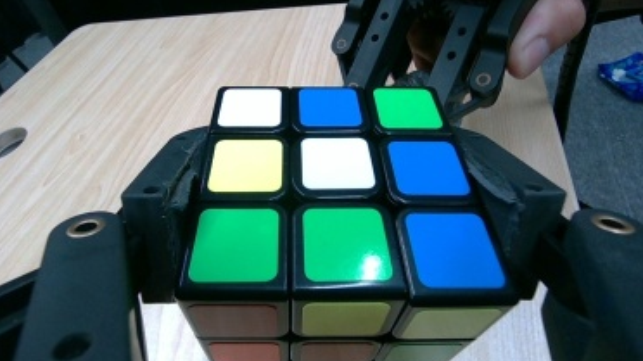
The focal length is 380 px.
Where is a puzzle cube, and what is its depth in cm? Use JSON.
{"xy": [332, 183], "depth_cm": 8.2}
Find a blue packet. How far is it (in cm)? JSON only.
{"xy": [636, 75], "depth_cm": 126.3}
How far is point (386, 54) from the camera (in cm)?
16.5
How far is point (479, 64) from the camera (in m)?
0.140
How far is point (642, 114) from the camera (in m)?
1.184
